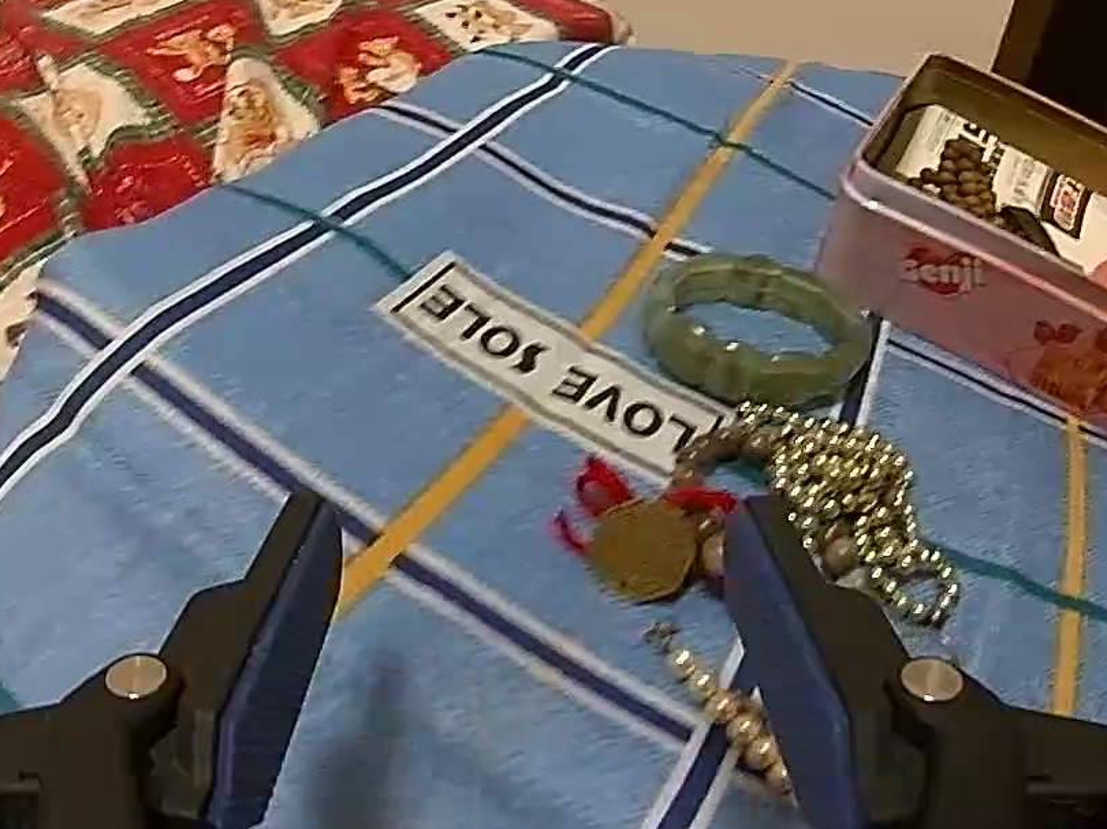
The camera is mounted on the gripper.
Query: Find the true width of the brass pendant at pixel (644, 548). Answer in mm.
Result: 23 mm
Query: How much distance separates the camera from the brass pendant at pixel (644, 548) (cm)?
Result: 17.2 cm
